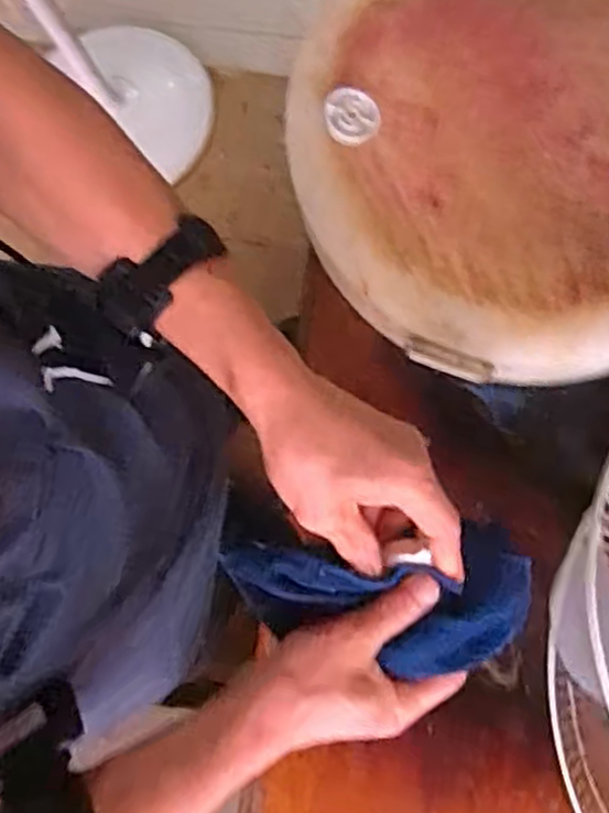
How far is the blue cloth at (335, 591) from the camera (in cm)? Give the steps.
Edges: (223, 575), (530, 561)
True size ~ 18.3 cm
Size in the image = sqrt((530 - 223)**2 + (575 - 561)**2) = 307 px
Focal length ~ 770 px
Depth = focal length * true size / size in the image = 770 * 18.3 / 307 = 45.9 cm
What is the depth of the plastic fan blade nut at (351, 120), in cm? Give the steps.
Edges: (351, 86), (351, 147)
True size ~ 5.1 cm
Size in the image = 147 - 86 = 61 px
Depth = focal length * true size / size in the image = 770 * 5.1 / 61 = 64.4 cm
